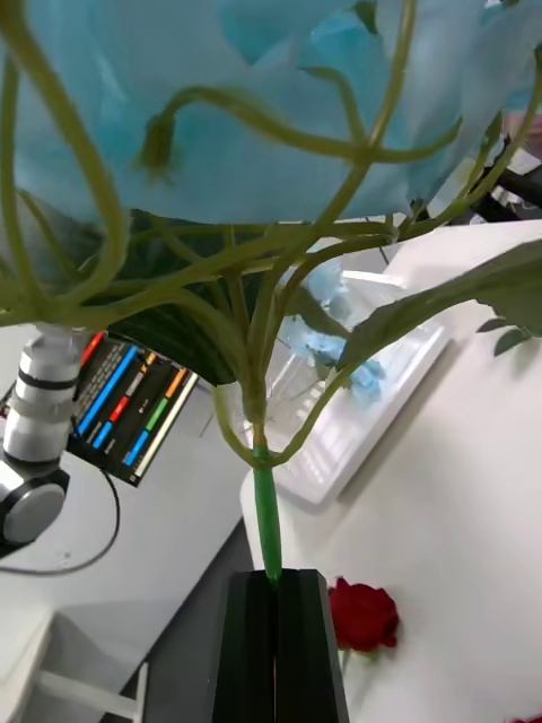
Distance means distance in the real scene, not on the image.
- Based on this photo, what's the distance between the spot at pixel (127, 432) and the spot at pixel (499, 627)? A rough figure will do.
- Approx. 1.8 m.
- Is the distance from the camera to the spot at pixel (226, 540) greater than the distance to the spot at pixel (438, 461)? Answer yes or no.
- Yes.
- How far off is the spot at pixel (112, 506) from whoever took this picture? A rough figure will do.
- Approx. 2.6 m.
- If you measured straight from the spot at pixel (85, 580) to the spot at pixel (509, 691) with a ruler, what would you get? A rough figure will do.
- Approx. 2.9 m.
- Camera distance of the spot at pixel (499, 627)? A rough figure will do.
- Approx. 0.4 m.
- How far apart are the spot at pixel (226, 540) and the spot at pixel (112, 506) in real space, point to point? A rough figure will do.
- Approx. 0.8 m.
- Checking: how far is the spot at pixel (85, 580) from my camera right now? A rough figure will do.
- Approx. 2.7 m.
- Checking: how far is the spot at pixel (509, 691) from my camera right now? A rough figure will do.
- Approx. 0.4 m.
